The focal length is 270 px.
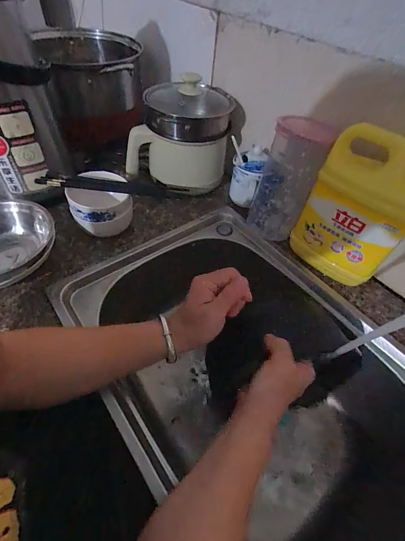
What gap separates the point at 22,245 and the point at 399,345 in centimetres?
61.9

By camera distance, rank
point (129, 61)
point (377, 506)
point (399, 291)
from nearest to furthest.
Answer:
point (377, 506), point (399, 291), point (129, 61)

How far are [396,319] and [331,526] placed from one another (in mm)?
317

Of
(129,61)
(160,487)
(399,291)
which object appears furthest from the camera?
(129,61)

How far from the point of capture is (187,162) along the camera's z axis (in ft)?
1.772

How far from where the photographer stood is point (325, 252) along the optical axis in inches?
17.32

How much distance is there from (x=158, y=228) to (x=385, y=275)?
41.8 cm

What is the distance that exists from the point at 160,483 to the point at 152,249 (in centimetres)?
33.8

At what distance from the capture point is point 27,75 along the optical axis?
0.402m

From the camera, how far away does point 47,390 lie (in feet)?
0.929

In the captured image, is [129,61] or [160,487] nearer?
[160,487]

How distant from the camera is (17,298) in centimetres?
40.3

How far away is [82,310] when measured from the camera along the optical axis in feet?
1.367

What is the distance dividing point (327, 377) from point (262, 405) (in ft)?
0.699

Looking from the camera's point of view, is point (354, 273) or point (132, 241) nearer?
point (354, 273)

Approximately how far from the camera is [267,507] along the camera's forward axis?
1.365 feet

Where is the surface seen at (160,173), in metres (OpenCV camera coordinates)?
(-0.090, -0.207, 0.578)

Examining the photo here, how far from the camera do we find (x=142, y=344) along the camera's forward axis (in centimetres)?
30.7

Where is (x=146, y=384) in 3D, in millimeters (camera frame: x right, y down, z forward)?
(-107, 218, 516)

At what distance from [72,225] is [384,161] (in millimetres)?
515

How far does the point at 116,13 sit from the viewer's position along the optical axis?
31.46 inches

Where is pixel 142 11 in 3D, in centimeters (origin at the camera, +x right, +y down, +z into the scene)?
(-15.9, -68.4, 71.2)
